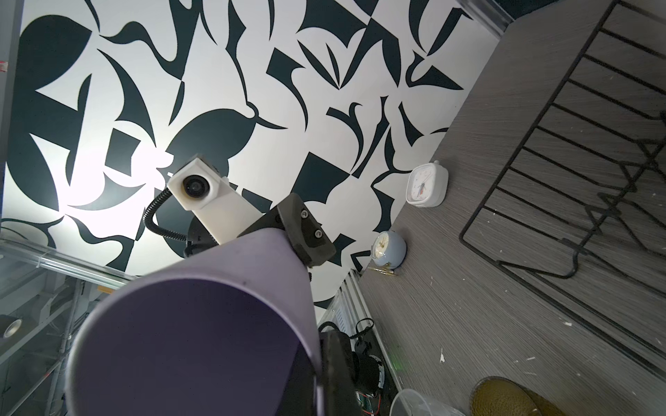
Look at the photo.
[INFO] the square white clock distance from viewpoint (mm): 525
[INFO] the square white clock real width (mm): 97
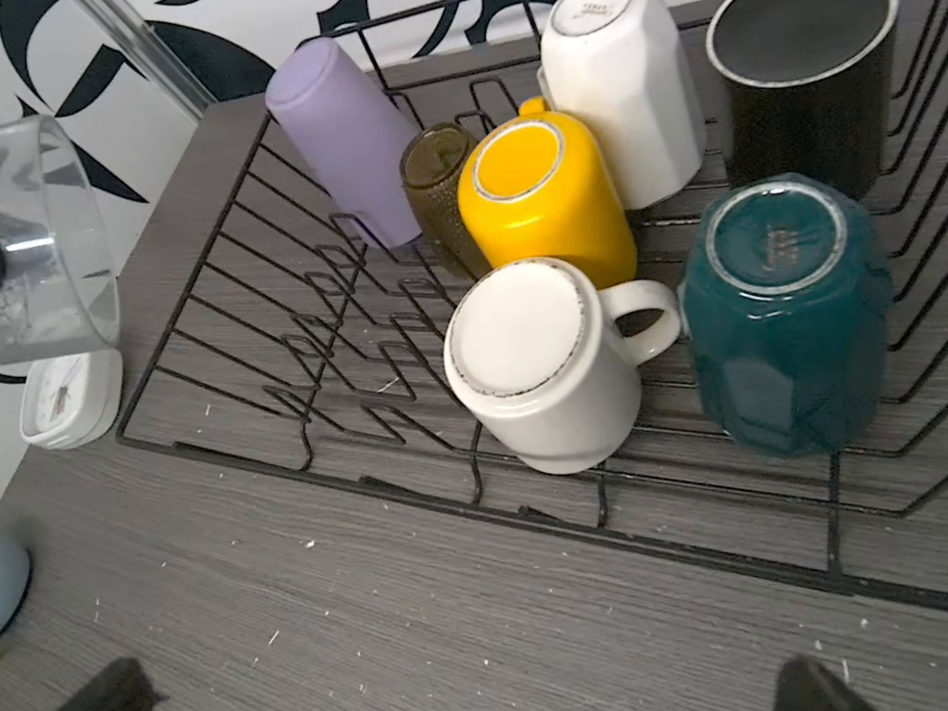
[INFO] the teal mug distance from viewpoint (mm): 225
